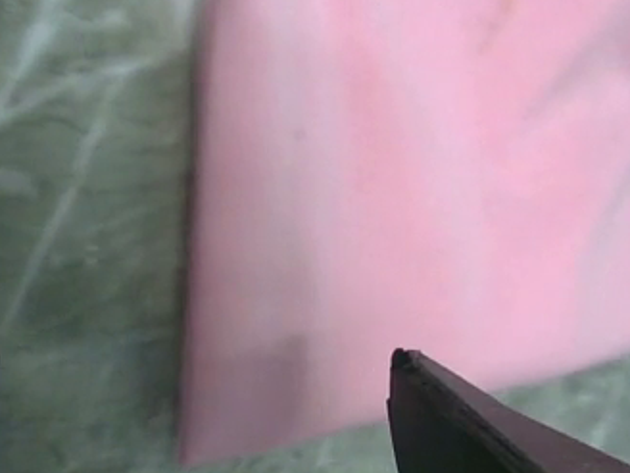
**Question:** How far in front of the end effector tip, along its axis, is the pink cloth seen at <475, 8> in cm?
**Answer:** Approx. 10 cm

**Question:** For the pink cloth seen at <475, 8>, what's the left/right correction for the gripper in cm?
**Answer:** Right 7 cm

